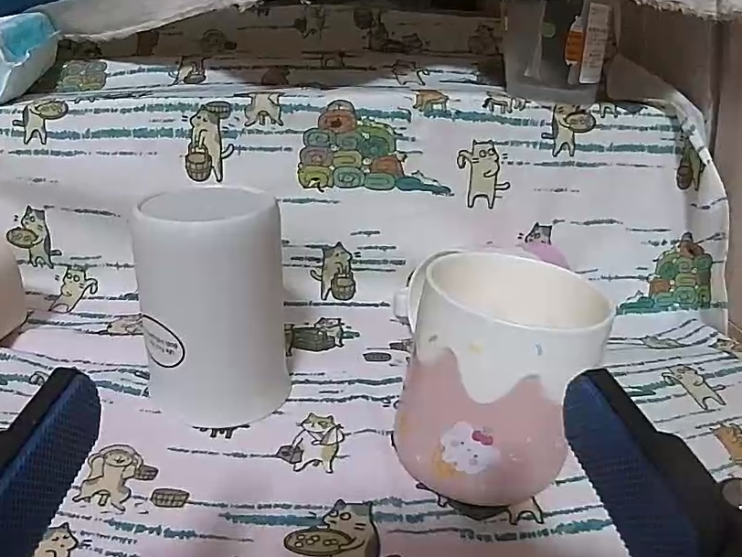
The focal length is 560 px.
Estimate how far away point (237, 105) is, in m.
0.380
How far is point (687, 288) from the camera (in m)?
0.414
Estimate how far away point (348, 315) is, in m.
0.395
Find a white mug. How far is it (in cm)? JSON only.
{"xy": [208, 307], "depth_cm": 25.6}
